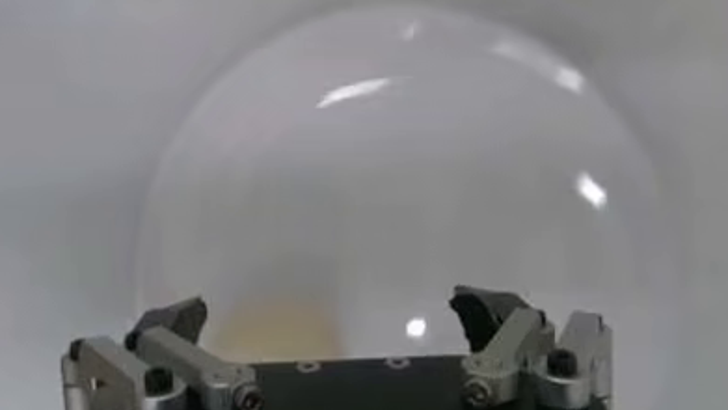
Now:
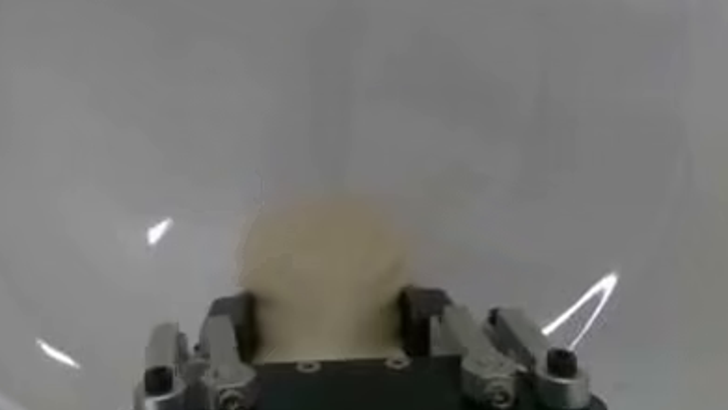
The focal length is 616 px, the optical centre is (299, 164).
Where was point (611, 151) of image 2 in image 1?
[626, 289]
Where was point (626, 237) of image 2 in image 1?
[649, 346]
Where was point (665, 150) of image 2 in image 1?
[665, 280]
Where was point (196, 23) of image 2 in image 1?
[339, 257]
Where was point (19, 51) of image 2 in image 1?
[236, 295]
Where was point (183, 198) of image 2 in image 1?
hidden
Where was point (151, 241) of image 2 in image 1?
hidden
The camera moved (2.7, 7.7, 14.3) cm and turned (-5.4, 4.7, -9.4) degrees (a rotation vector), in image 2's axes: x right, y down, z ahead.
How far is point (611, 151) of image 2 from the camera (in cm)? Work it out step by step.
Match in image 1: (626, 289)
Lens distortion: small
Corrected for the turn = (626, 289) rotated by (5.4, -4.7, 9.4) degrees = (540, 271)
Disparity in y = 271 − 151 = 120 px
Pixels from centre = 271 − 164 = 107 px
Depth = (focal length × move down − pixels from centre × move ahead) / disparity = (616 × 7.7 − 107 × 14.3) / 120 = (4743.2 − 1530.1) / 120 = 3213.1 / 120 = 26.8 cm
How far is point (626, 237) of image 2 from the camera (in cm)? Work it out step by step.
Match in image 1: (649, 346)
Lens distortion: small
Corrected for the turn = (649, 346) rotated by (5.4, -4.7, 9.4) degrees = (550, 326)
Disparity in y = 326 − 237 = 89 px
Pixels from centre = 326 − 164 = 162 px
Depth = (focal length × move down − pixels from centre × move ahead) / disparity = (616 × 7.7 − 162 × 14.3) / 89 = (4743.2 − 2316.6) / 89 = 2426.6 / 89 = 27.3 cm
